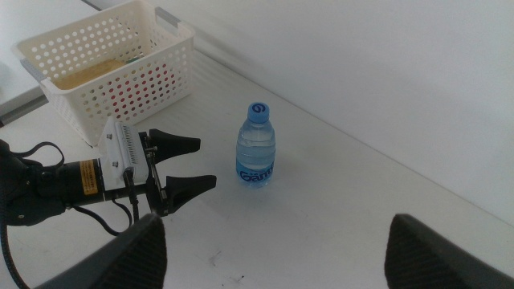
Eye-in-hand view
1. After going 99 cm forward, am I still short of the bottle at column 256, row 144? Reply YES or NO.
NO
